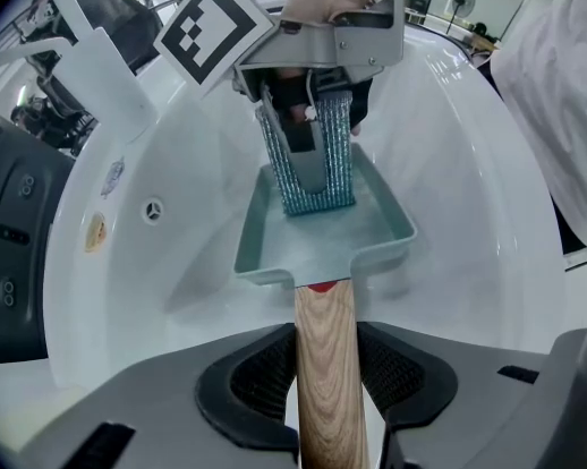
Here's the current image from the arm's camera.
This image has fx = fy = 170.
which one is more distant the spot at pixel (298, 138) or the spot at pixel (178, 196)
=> spot at pixel (178, 196)
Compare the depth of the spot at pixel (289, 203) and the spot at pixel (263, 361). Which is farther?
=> spot at pixel (289, 203)
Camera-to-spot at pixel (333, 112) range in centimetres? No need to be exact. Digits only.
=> 13
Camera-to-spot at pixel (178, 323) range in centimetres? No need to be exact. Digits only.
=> 15
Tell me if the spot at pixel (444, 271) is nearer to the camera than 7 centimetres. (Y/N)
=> N
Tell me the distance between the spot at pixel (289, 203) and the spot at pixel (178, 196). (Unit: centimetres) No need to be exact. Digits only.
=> 13
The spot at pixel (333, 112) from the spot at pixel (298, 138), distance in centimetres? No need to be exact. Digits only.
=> 5
